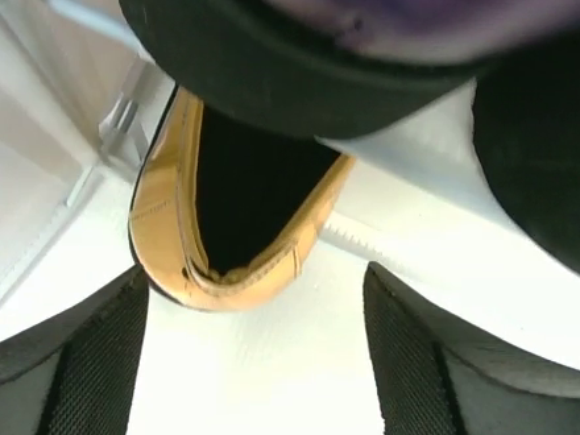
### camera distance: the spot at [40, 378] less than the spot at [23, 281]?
yes

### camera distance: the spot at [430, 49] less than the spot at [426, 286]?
yes

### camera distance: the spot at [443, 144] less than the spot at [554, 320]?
yes

